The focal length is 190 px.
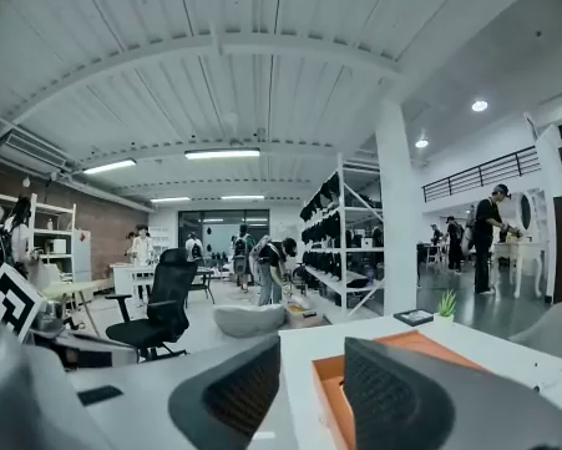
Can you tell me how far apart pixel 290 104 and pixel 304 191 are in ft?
10.059

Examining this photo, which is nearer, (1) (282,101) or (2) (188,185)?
(1) (282,101)

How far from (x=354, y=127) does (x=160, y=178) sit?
4912 mm

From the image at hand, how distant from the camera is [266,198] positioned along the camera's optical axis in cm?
535.0

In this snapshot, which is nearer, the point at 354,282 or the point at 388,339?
the point at 388,339

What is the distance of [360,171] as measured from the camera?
1.921 meters

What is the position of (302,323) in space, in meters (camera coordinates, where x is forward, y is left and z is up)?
(2.139, -0.240, -1.224)

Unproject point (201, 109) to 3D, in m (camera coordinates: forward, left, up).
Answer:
(2.475, 1.166, 1.655)

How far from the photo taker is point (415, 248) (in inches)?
61.22

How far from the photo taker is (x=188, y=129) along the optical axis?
291.5 centimetres

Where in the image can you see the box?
(332, 406)

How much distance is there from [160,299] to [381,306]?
2.682 metres

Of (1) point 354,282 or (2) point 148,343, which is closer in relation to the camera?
(2) point 148,343

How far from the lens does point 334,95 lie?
2.156 metres

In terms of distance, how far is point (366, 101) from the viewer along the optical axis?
7.016 feet

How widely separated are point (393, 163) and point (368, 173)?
12.56 inches

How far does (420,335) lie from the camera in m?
0.313

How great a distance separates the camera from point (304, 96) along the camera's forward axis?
2244mm
